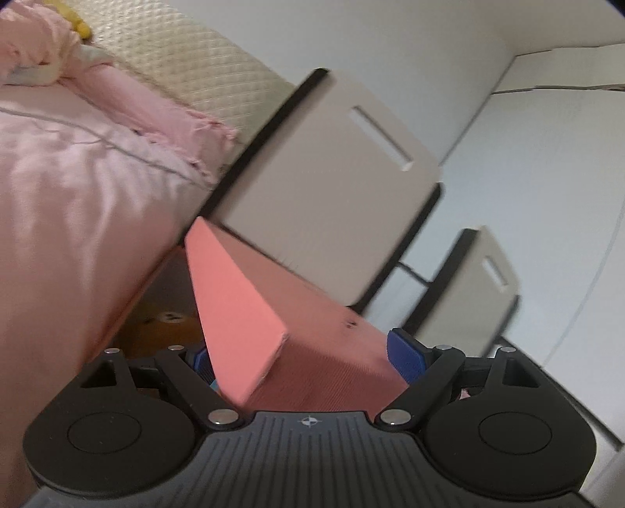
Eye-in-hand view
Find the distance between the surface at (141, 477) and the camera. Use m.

0.036 metres

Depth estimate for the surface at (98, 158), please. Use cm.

25.5 centimetres

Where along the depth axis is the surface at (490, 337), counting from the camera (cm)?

66.5 centimetres

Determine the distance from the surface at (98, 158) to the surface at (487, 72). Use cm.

202.9 centimetres

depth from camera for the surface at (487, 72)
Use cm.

129.1 centimetres

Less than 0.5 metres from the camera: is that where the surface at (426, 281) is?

no

